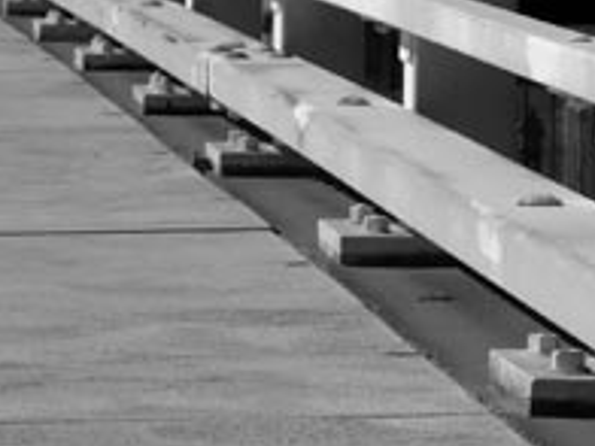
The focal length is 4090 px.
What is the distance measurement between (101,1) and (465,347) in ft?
16.4

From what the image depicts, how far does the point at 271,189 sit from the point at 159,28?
154 centimetres

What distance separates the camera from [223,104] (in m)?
8.83

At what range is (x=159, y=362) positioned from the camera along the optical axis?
20.2 feet

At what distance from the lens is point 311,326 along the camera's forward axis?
21.3ft

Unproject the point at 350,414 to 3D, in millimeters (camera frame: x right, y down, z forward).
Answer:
(74, 266, 5698)

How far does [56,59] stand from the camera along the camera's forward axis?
1207cm

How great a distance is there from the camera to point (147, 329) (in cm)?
649

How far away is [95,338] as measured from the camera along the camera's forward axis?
6.41 m

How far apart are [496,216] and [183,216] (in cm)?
196

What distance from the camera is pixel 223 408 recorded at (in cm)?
576

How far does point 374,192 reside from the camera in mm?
6976

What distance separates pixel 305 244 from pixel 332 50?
3.81 ft

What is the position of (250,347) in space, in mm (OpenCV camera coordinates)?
(-72, 191, 6284)

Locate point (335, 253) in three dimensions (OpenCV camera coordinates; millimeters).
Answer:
(66, 53, 7128)

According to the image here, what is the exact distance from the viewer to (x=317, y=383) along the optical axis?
594cm
